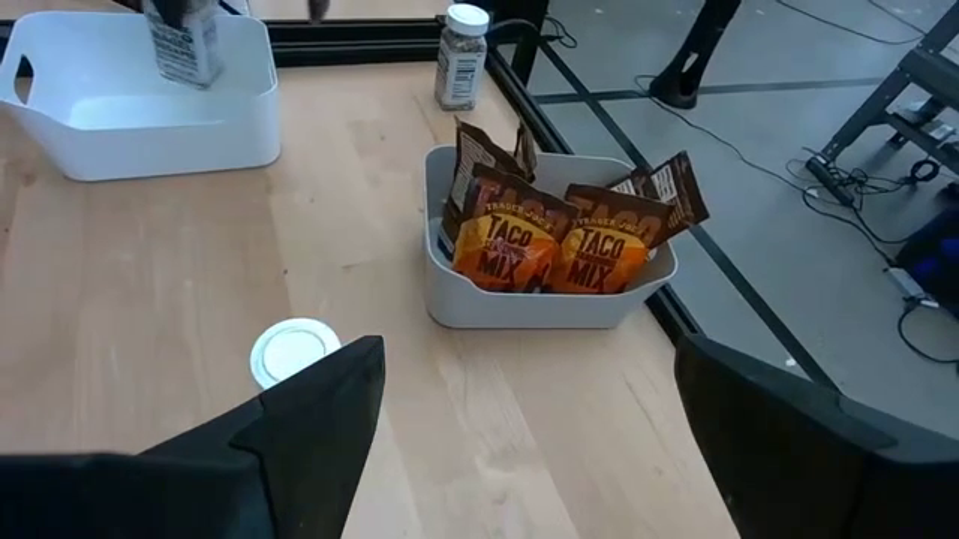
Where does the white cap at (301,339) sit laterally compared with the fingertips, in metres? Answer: 0.104 left
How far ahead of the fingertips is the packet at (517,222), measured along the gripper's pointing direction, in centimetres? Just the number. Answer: 24.8
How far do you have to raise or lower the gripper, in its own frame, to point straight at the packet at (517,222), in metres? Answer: 0.035 down
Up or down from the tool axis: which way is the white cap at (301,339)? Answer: down
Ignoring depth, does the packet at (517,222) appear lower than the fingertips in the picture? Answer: no
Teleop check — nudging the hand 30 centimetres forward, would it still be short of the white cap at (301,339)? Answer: no
